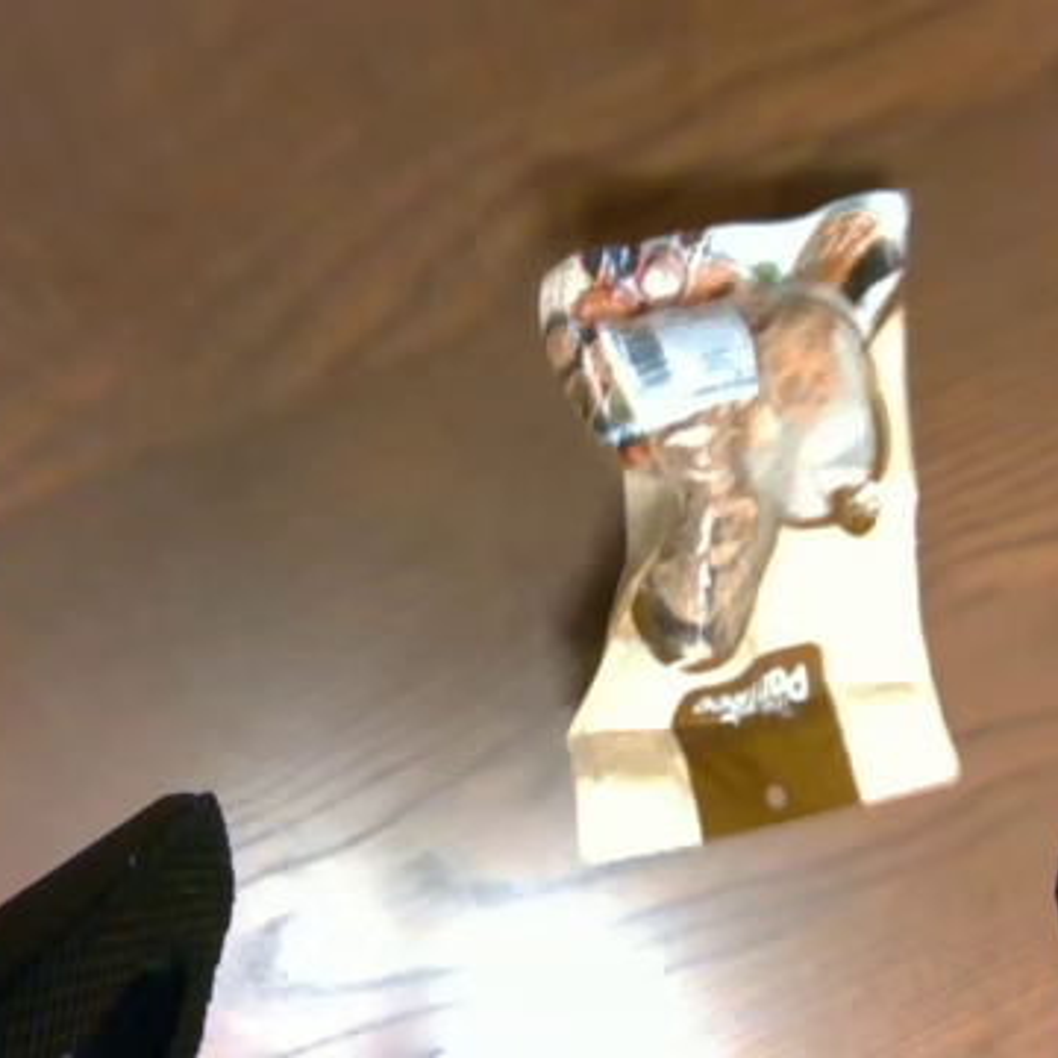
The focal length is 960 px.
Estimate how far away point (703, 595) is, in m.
0.337
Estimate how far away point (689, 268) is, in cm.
32.7
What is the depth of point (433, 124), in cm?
34.6
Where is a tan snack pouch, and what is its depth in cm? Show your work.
Pixel: (759, 721)
Edges: (716, 226), (770, 824)
Size in the image = sqrt((770 - 716)**2 + (824 - 226)**2) = 600 px
Real size ~ 21.8 cm
Depth = focal length * real size / size in the image = 960 * 21.8 / 600 = 34.9 cm
